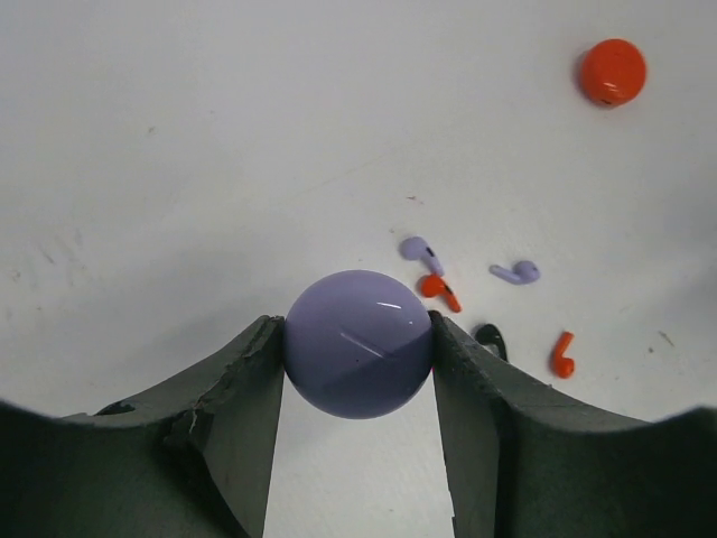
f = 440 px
Between the spot at [328, 75] and the spot at [481, 490], the greater distance from the camera belongs to the spot at [328, 75].
In this photo, of the spot at [575, 30] and the spot at [155, 192], the one closer to the camera is the spot at [155, 192].
The camera's distance to the spot at [401, 256] comes out to 29.4 cm.
Measured in 3D, the distance from the spot at [328, 75] to the spot at [481, 490] is 28.3 cm.
The distance from the camera to the spot at [324, 399] is 13.5 cm.
From the spot at [575, 30] to the spot at [401, 256] it is 23.0 cm.
In camera coordinates, the spot at [258, 193] has a depth of 28.4 cm.
The 3D distance between the spot at [258, 193] and the spot at [155, 192] comes to 6.3 cm.
